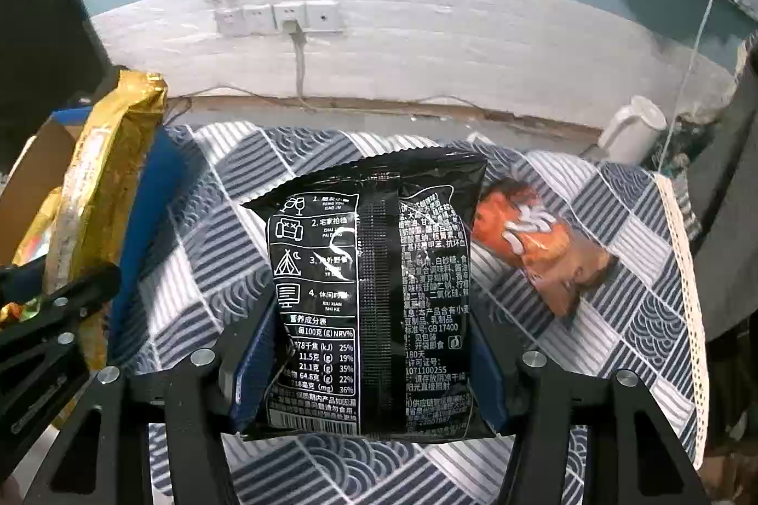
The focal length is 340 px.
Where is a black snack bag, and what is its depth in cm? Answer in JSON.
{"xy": [368, 243], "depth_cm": 10.5}
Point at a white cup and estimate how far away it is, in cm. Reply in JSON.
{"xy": [636, 127], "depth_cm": 62.5}
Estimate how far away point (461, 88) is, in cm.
84.9
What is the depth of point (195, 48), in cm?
81.3
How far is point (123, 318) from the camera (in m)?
0.278
